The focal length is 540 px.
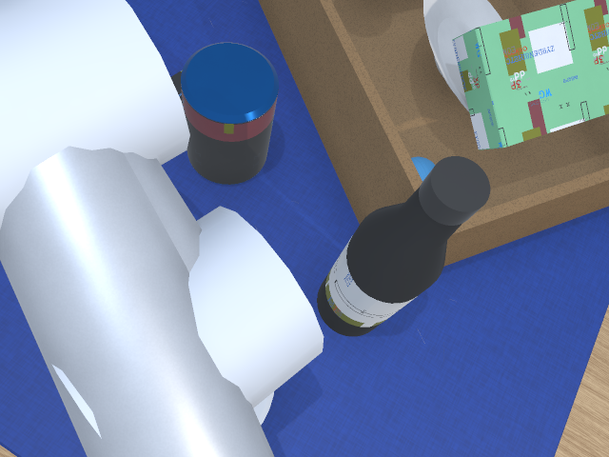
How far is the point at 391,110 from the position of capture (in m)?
0.55

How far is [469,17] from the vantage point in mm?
540

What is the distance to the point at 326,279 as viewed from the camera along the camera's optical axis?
1.418 ft

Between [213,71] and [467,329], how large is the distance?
305 mm

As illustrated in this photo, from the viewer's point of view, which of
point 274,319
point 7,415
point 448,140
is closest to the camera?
point 274,319

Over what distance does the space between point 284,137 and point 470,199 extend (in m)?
0.29

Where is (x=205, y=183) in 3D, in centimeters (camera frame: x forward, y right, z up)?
(49.4, -9.0, 4.1)

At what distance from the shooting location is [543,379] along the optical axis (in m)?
0.47

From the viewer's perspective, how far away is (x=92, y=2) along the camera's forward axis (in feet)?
0.67

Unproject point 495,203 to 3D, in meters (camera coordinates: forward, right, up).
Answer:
(0.529, 0.186, 0.025)

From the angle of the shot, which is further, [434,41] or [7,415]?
[434,41]

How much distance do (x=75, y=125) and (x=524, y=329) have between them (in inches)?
16.66

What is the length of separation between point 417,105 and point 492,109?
0.450 ft

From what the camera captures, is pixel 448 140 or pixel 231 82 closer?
pixel 231 82

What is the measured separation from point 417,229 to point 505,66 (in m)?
0.21

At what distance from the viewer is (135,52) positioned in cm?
20.5

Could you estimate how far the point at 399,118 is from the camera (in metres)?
0.55

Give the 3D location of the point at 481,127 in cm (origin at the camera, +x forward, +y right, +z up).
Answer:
(45.2, 14.8, 8.4)

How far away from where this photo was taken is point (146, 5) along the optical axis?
558 millimetres

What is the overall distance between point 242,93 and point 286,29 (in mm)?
157

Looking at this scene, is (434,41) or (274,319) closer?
(274,319)

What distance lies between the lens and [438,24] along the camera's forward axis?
0.50m

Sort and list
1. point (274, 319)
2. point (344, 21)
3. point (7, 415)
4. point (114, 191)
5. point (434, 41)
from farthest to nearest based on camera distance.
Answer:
1. point (344, 21)
2. point (434, 41)
3. point (7, 415)
4. point (274, 319)
5. point (114, 191)
